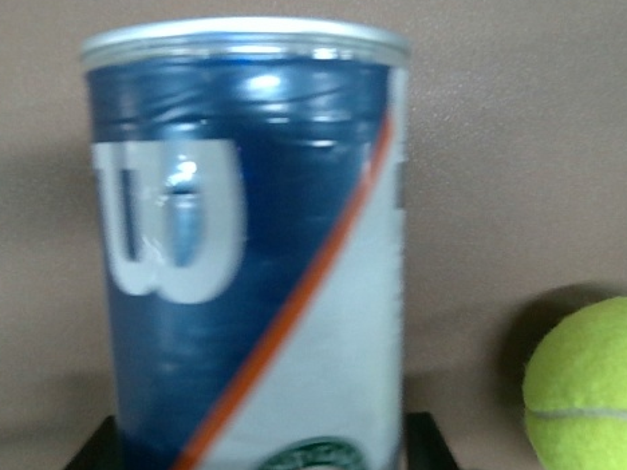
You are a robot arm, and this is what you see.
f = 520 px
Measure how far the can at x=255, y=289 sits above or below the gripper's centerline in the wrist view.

Roughly 5.8 cm up.

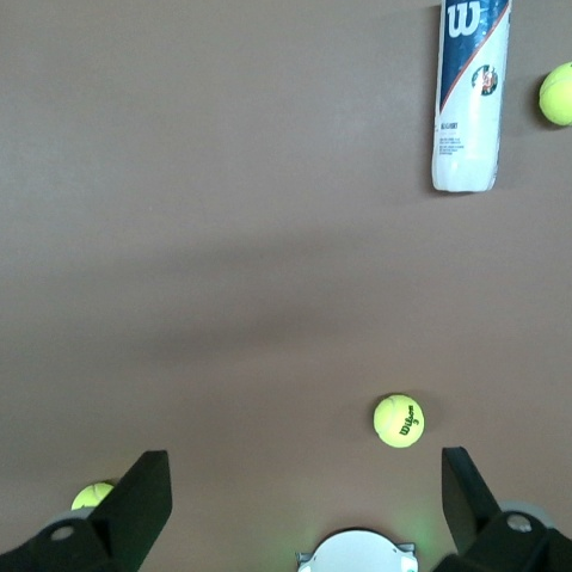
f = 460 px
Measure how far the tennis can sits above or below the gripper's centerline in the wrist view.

Roughly 22.4 cm up.

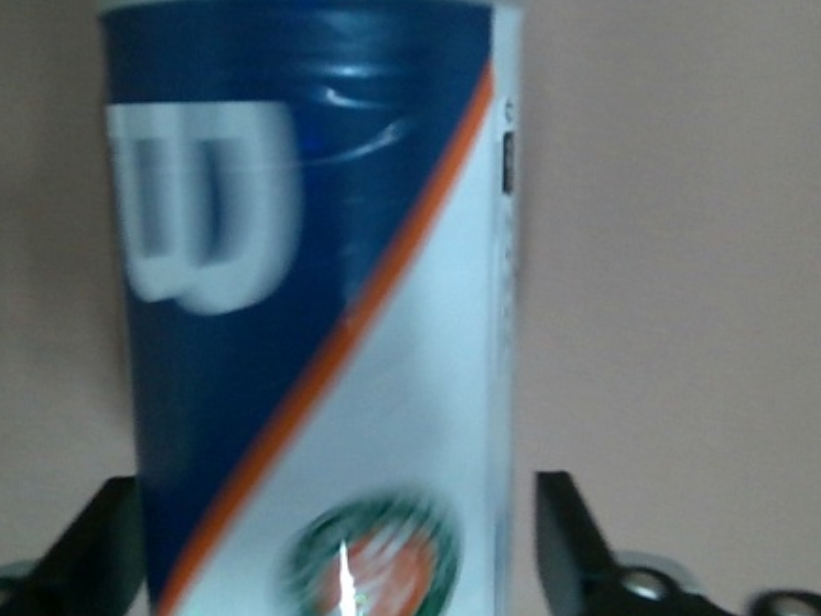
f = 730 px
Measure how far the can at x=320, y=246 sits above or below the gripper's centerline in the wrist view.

Roughly 6.5 cm up.

